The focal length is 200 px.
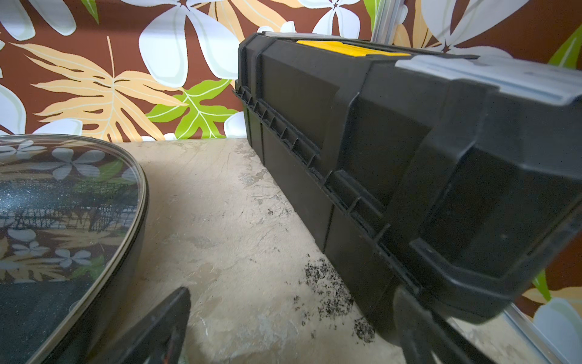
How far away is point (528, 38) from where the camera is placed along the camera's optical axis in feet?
0.685

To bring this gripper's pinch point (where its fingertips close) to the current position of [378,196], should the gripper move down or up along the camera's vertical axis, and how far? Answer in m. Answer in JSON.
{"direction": "up", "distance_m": 0.042}

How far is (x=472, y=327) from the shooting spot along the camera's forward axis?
0.185 m

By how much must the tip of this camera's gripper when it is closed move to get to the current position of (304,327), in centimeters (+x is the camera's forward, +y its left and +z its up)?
(8.4, -1.2, -6.9)

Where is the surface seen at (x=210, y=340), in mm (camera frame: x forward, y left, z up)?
(168, 65, -122)

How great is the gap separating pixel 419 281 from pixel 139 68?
51.4 centimetres

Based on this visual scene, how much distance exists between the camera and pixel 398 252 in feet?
0.388

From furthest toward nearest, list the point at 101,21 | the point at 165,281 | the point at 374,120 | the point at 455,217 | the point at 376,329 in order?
the point at 101,21 > the point at 165,281 > the point at 376,329 > the point at 374,120 > the point at 455,217

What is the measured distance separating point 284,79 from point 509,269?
21.7 cm

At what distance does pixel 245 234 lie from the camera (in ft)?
0.827

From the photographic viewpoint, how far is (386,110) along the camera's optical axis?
11.8 cm

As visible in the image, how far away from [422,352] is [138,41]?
1.708ft

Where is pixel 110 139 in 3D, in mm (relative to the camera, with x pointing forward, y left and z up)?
(444, 390, 86)

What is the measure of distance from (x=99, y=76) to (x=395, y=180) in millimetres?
524

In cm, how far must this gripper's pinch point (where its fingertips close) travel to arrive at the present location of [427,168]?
8.6

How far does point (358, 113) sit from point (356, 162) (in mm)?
31

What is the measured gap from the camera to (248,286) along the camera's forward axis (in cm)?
20.4

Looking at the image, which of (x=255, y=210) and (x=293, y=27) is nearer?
(x=255, y=210)

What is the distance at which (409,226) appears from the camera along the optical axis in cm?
10.9

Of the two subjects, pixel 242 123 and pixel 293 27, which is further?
pixel 242 123

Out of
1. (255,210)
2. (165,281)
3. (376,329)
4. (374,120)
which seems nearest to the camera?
(374,120)

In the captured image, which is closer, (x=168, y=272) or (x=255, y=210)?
(x=168, y=272)

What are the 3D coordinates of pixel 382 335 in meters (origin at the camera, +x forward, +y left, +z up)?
(0.172, -0.078, -0.122)

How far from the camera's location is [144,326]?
6.8cm

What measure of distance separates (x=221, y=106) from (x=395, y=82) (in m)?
0.407

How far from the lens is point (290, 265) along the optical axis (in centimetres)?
22.4

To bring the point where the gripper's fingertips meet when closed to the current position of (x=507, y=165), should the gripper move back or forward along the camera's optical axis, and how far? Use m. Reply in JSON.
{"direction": "back", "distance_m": 0.017}
